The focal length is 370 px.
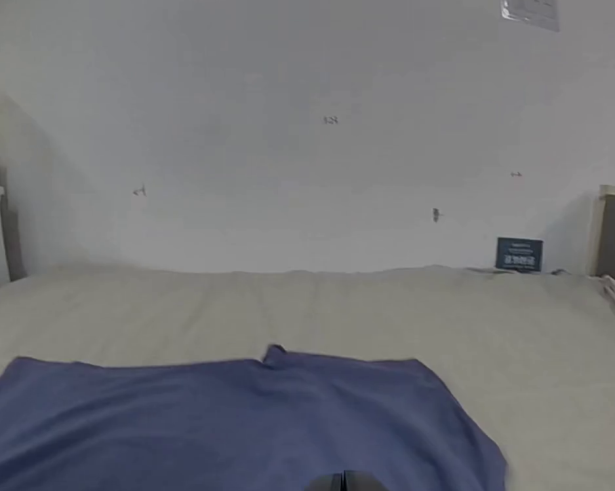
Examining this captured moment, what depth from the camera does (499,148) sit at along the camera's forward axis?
110.5 centimetres

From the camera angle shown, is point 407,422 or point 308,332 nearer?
point 407,422

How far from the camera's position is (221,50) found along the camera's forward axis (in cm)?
112.5

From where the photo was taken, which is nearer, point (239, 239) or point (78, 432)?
point (78, 432)

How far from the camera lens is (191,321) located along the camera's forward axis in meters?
0.695

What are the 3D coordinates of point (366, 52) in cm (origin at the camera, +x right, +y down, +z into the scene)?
(16.9, -62.1, 109.4)

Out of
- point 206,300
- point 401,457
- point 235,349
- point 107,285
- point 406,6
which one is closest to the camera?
point 401,457

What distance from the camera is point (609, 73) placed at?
100.9 cm

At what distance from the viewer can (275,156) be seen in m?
1.170

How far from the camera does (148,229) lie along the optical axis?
123.8 centimetres

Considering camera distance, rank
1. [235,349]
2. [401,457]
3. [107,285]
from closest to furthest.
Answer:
1. [401,457]
2. [235,349]
3. [107,285]

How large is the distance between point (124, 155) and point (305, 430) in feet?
3.876

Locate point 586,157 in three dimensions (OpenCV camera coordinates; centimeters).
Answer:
(97.1, -36.4, 107.2)

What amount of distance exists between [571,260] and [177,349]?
1.303 metres

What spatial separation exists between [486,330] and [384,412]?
34.6cm

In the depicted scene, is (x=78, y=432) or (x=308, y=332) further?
(x=308, y=332)

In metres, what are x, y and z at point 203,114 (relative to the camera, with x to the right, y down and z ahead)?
(-0.341, -0.435, 1.165)

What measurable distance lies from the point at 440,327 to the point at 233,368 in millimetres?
382

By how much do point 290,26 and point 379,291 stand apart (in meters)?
0.886

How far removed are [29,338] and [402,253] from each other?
1.051 meters

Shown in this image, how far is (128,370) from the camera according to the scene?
1.593 ft

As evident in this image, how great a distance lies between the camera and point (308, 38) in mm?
1101

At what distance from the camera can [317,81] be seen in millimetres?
1122
